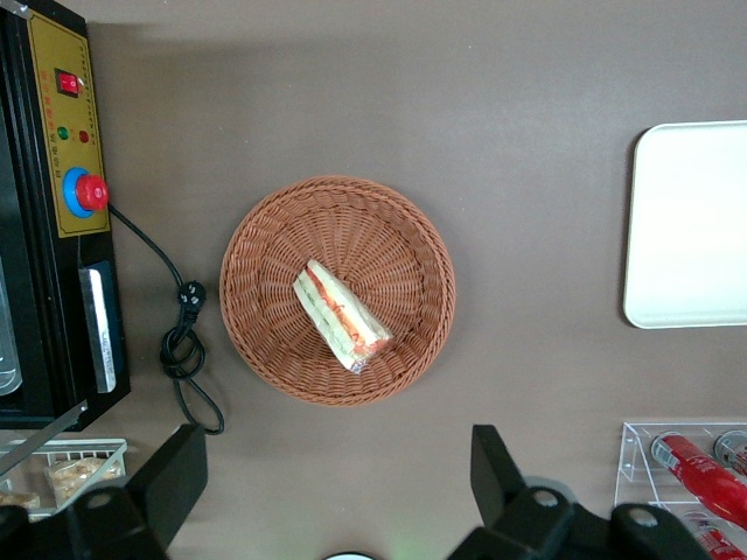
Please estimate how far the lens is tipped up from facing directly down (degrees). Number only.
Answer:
11
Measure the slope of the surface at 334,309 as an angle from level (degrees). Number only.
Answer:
41
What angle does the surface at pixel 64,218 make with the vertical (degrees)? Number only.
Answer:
3
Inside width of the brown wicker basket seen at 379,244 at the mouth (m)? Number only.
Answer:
0.273
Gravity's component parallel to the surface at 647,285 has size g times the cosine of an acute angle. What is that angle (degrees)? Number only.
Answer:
90
